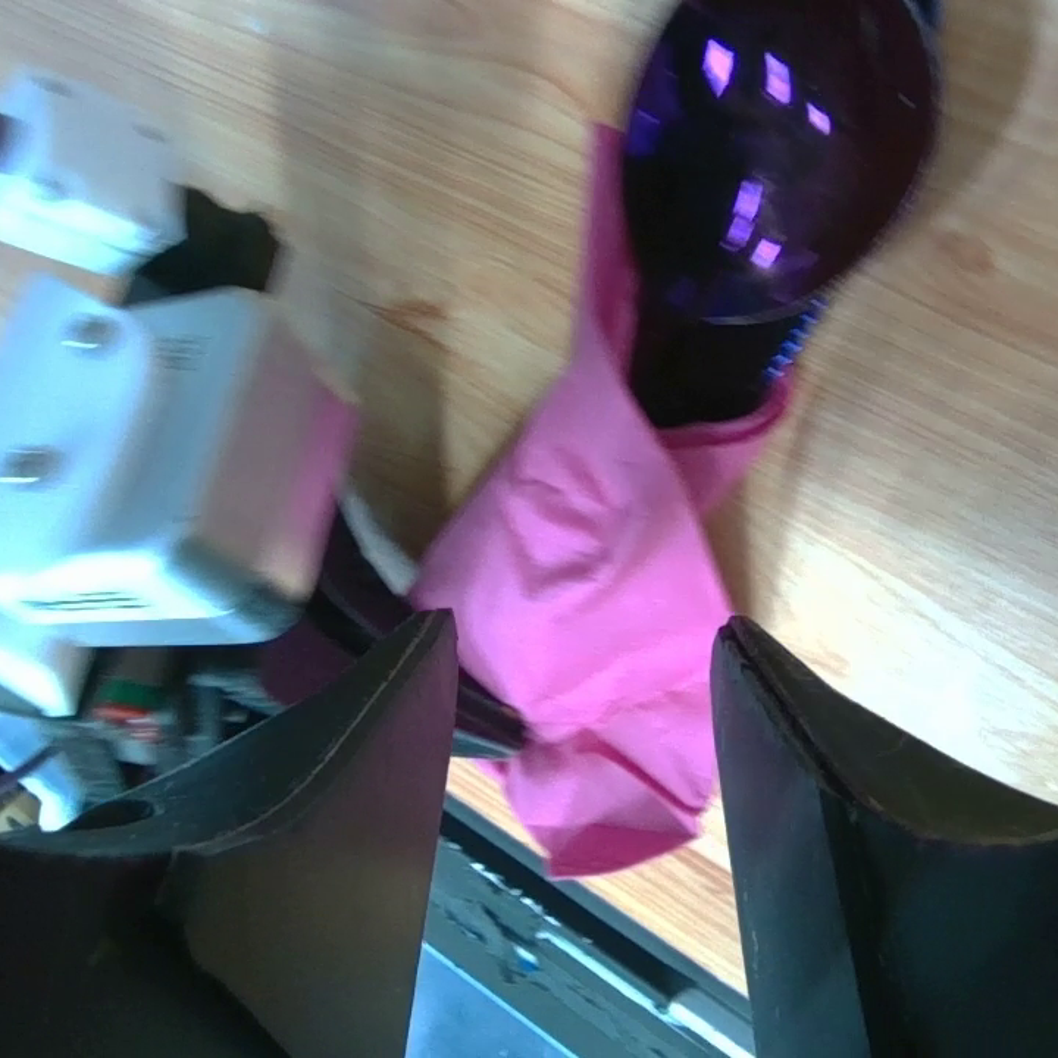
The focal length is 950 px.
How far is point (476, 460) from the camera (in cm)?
21.5
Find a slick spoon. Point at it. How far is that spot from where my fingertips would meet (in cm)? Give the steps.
Where the fingertips would meet: pixel (578, 635), depth ≈ 14.9 cm
Slick spoon: pixel (779, 134), depth ≈ 11.2 cm
Ahead = object depth - fingertip depth = 11.2 - 14.9 = -3.7 cm
Right of the fingertips ≈ 2.4 cm
Down from the fingertips ≈ -6.3 cm
Straight-line distance = √(ahead² + right² + down²) = √((-3.7)² + 2.4² + (-6.3)²) = 7.7 cm
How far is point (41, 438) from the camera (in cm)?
11.6
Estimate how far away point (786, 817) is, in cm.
9.1
